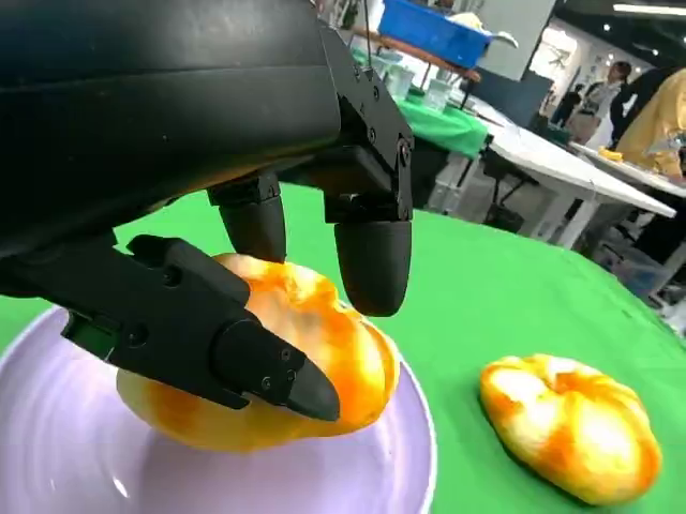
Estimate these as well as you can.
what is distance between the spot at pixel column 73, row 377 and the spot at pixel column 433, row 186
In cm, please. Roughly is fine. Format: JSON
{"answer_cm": 85}

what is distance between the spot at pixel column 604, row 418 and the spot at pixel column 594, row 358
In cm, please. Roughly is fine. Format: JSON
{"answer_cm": 17}

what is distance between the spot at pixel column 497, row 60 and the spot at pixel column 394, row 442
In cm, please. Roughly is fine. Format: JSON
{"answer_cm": 120}

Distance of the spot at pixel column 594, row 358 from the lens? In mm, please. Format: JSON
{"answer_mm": 383}

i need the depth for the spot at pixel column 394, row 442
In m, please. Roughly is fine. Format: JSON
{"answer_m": 0.22}

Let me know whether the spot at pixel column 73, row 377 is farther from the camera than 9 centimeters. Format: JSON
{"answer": true}

